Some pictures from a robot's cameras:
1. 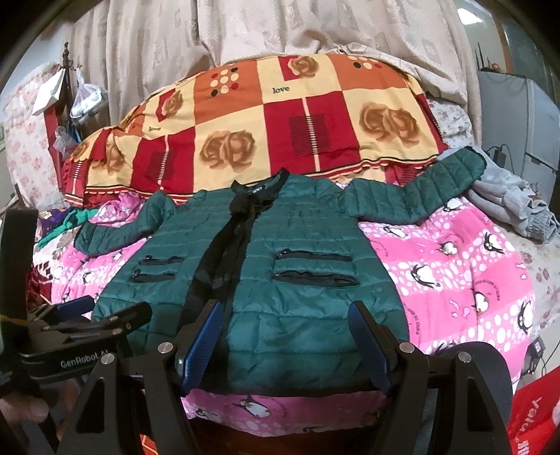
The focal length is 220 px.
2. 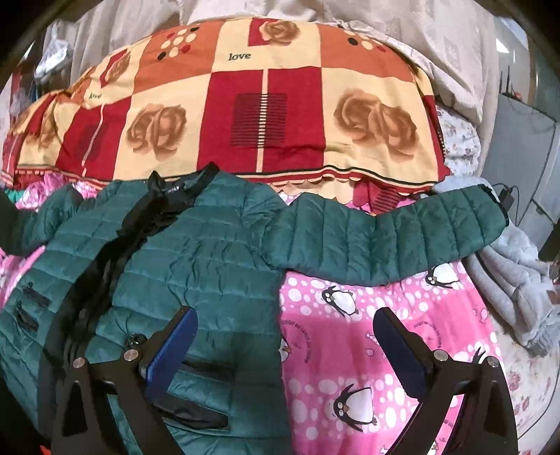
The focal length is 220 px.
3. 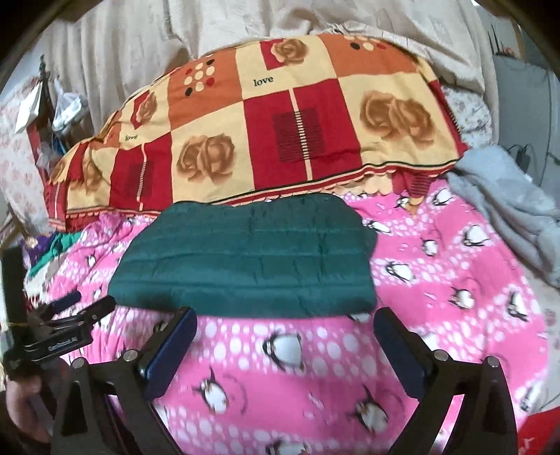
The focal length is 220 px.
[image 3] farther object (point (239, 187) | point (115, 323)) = point (239, 187)
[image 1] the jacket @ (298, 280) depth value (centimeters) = 28
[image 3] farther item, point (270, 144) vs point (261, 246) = point (270, 144)
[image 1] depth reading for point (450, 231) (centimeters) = 34
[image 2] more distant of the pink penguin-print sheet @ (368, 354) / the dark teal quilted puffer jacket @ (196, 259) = dark teal quilted puffer jacket
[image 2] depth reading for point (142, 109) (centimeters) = 40
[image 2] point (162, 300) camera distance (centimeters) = 20
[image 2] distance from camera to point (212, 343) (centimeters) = 18
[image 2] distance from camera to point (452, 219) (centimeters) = 25
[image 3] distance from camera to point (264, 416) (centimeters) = 19
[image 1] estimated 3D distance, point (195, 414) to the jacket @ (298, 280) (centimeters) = 31
